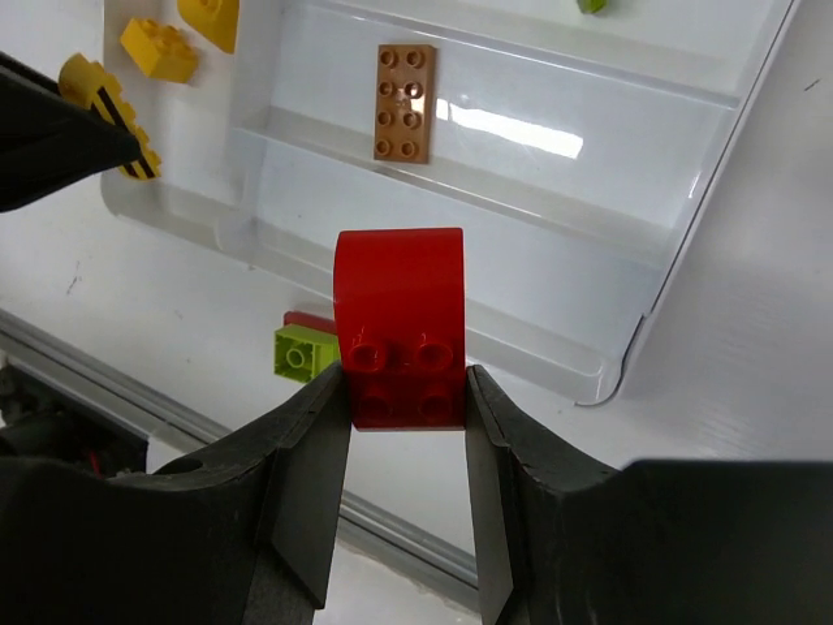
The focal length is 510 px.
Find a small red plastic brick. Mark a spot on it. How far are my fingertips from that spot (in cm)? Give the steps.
Where the fingertips would meet: at (407, 374), depth: about 14.9 cm
Small red plastic brick: at (397, 289), depth: about 12.2 cm
Forward = object depth - fingertip depth = 12.2 - 14.9 = -2.7 cm
Right of the fingertips: about -0.1 cm
Down from the fingertips: about -2.4 cm
Distance = sqrt(forward^2 + right^2 + down^2) = sqrt((-2.7)^2 + (-0.1)^2 + (-2.4)^2) = 3.6 cm
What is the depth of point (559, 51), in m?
0.26
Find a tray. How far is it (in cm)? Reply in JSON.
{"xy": [586, 129], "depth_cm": 26.8}
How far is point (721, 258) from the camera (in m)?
0.26
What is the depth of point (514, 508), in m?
0.06
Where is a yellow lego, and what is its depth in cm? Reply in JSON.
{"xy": [158, 48], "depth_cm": 32.2}
